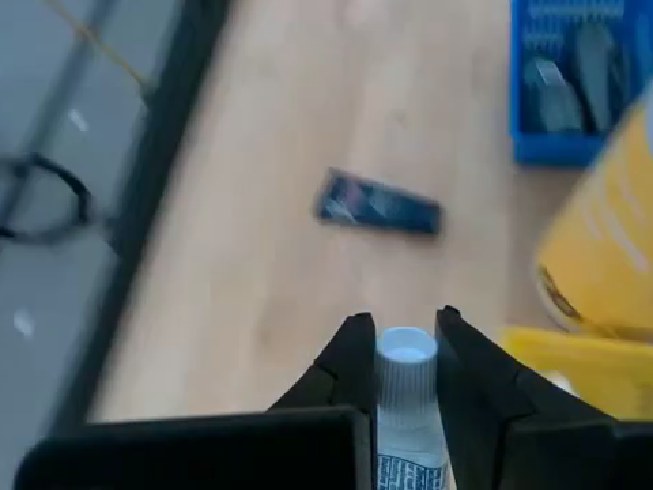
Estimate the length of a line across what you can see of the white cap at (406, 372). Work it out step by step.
Physical size ≈ 2.0 cm
Endpoints: (405, 426), (407, 327)
Size in the image = √((407 - 405)² + (426 - 327)²) = 99 px
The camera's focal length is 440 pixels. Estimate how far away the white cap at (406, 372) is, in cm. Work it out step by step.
Depth = focal length · physical size / size in the image = 440 · 2.0 / 99 = 8.9 cm
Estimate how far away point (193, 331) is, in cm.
35.2
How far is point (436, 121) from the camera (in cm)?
39.4
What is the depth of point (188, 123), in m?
0.420
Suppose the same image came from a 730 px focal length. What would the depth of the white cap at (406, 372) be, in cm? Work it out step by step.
Depth = focal length · physical size / size in the image = 730 · 2.0 / 99 = 14.7 cm
